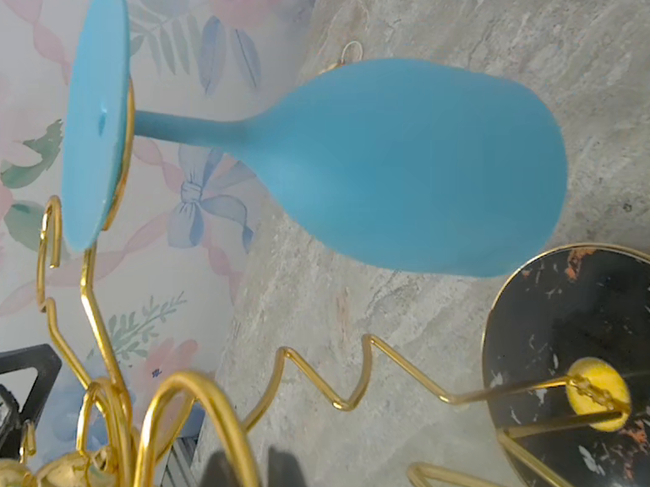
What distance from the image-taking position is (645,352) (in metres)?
0.338

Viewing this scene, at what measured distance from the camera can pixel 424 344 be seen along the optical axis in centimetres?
48.6

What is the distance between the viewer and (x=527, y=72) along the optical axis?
16.84 inches

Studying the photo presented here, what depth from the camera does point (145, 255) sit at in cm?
70.1

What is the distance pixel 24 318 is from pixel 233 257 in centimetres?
26.8

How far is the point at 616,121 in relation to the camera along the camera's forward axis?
37.6cm

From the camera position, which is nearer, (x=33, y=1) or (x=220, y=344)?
(x=33, y=1)

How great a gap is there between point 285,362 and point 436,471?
0.220 meters

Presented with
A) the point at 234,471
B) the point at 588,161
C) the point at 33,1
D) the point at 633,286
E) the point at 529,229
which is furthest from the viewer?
the point at 33,1

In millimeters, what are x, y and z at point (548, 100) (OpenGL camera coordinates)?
(154, 97, -413)

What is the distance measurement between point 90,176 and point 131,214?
1.774ft

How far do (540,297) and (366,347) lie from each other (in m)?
0.181

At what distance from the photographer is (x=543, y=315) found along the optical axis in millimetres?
383

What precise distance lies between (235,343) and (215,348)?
0.096 metres

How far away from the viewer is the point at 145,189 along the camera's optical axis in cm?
67.3

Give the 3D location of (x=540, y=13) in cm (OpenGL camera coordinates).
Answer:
(15.5, 16.0, -42.1)

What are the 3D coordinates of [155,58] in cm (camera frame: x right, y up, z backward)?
(-20.1, 20.4, -62.5)

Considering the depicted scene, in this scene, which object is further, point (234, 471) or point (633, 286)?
point (633, 286)

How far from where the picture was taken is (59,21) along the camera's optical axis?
55.3 centimetres

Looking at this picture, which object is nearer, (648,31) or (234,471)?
(234,471)

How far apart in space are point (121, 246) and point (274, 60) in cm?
29.4

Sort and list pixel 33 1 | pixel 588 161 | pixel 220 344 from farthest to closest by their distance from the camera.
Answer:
pixel 220 344, pixel 33 1, pixel 588 161

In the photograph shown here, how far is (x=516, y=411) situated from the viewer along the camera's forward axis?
0.394 m
